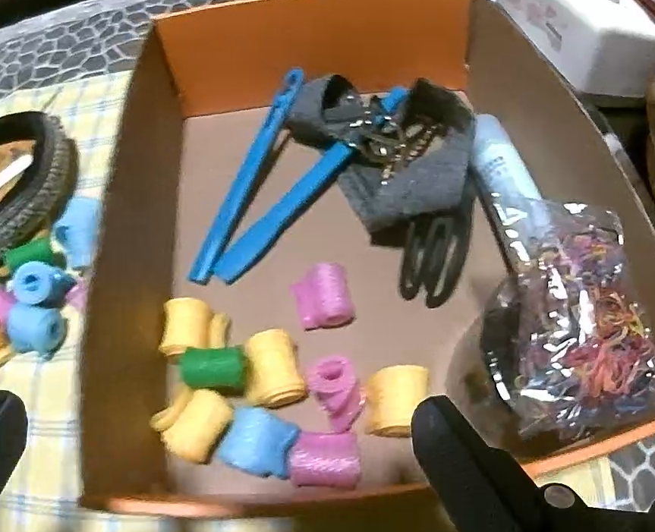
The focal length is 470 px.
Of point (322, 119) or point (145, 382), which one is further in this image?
point (322, 119)

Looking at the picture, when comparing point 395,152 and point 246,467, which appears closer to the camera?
point 246,467

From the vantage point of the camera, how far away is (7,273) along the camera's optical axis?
265mm

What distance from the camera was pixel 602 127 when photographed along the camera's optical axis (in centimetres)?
34.5

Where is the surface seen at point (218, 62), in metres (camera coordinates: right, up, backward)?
(-0.074, 0.147, -0.308)

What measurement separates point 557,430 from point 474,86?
0.872 feet

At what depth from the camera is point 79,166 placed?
0.324m

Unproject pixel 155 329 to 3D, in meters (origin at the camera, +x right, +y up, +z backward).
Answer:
(-0.088, -0.034, -0.229)

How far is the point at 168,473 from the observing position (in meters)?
0.209

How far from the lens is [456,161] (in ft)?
0.816

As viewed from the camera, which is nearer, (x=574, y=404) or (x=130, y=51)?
(x=574, y=404)

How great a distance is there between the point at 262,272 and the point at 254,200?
2.15 inches

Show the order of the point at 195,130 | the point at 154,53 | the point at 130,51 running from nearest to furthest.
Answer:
the point at 154,53
the point at 195,130
the point at 130,51

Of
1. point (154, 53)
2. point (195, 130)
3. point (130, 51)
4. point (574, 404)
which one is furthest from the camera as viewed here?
point (130, 51)

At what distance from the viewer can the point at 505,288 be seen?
0.201 m

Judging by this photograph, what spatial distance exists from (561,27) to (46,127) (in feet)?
1.409

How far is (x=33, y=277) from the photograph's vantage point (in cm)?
24.1

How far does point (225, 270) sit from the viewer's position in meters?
0.267

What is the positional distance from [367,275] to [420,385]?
0.265 ft

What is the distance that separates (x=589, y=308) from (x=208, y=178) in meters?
0.249

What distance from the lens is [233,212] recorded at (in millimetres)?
279

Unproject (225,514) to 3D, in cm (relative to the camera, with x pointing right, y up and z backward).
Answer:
(-2.8, -7.6, -12.5)

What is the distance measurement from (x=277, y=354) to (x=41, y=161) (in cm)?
20.7
